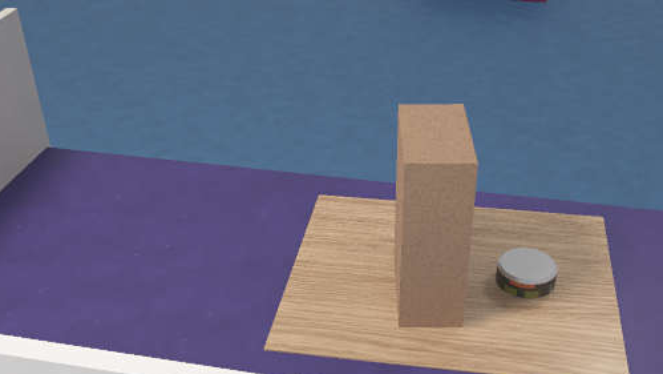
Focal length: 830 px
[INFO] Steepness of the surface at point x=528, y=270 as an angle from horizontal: 0°
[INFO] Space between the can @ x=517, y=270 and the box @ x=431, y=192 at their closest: 5.8 centimetres
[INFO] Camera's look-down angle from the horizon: 31°
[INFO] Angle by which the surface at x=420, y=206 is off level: 90°
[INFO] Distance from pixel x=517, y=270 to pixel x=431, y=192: 24.1 centimetres
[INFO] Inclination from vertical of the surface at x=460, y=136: 90°
